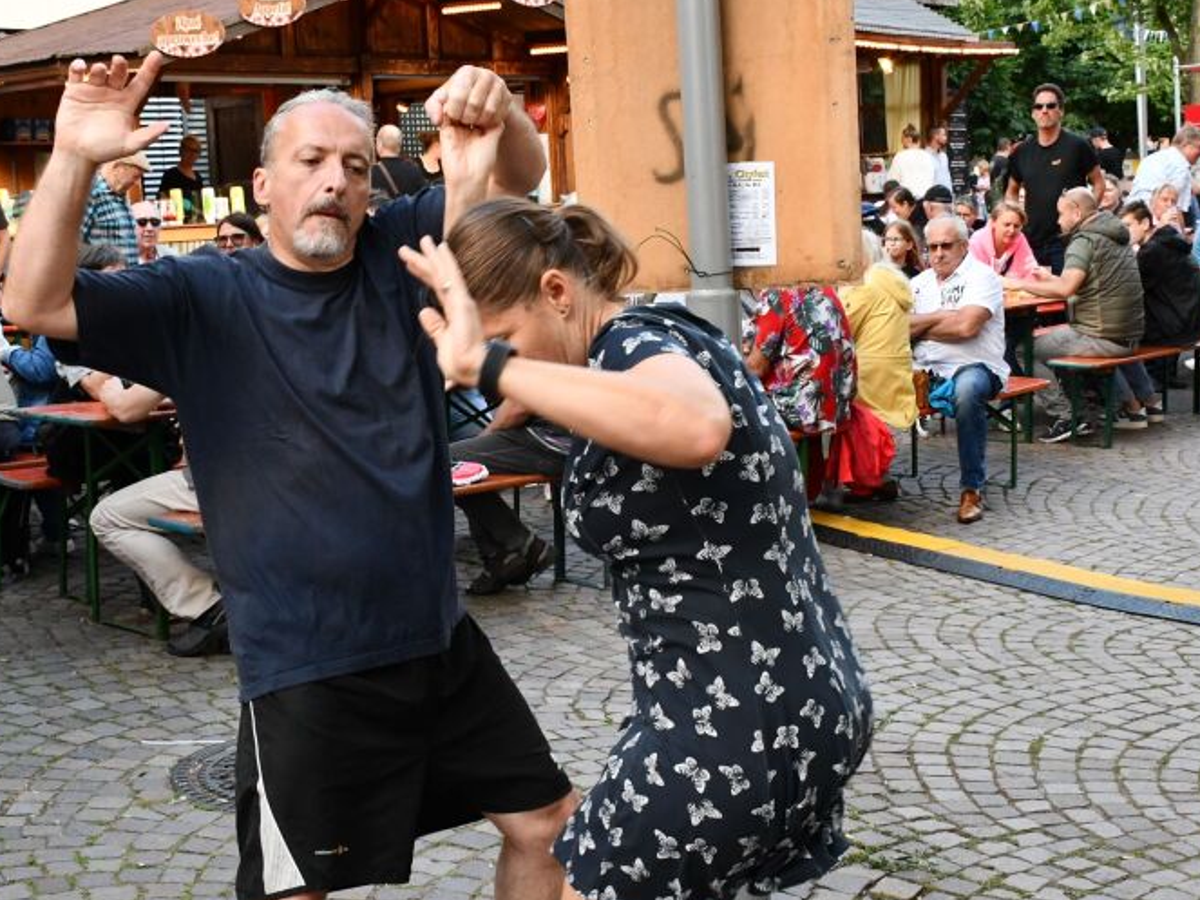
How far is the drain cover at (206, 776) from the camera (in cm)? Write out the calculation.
Endpoints: (223, 742), (223, 812)
True size ≈ 21.1 cm
Size in pixels = 812 - 742 = 70 px
Focal length ≈ 1930 px
Distance = focal length · true size / size in pixels = 1930 · 21.1 / 70 = 581.8 cm
